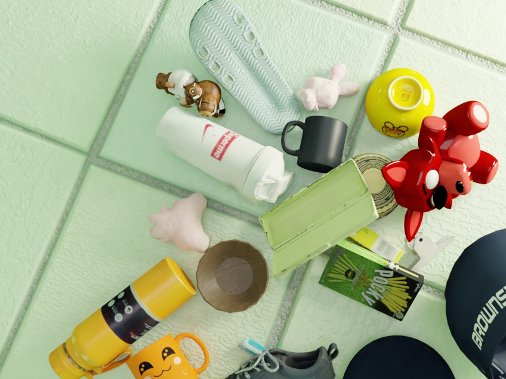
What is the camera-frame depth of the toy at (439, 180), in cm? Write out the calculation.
Edges: (392, 190), (489, 116)
Real span across the view ≈ 19.1 cm
Span in pixels = sqrt((489 - 392)^2 + (190 - 116)^2) = 122 px
Focal length ≈ 550 px
Distance from the camera = focal length * real span / span in pixels = 550 * 19.1 / 122 = 86.1 cm
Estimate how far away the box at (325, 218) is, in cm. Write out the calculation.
Edges: (270, 246), (367, 186)
Real span across the view ≈ 17.7 cm
Span in pixels = sqrt((367 - 270)^2 + (246 - 186)^2) = 114 px
Distance from the camera = focal length * real span / span in pixels = 550 * 17.7 / 114 = 85.4 cm
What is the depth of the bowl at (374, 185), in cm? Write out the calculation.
Edges: (365, 153), (391, 212)
Real span across the view ≈ 10.6 cm
Span in pixels = sqrt((391 - 365)^2 + (212 - 153)^2) = 64 px
Distance from the camera = focal length * real span / span in pixels = 550 * 10.6 / 64 = 91.1 cm
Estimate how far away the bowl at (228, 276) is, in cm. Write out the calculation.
Edges: (232, 239), (232, 312)
Real span across the view ≈ 11.9 cm
Span in pixels = 312 - 239 = 73 px
Distance from the camera = focal length * real span / span in pixels = 550 * 11.9 / 73 = 89.7 cm
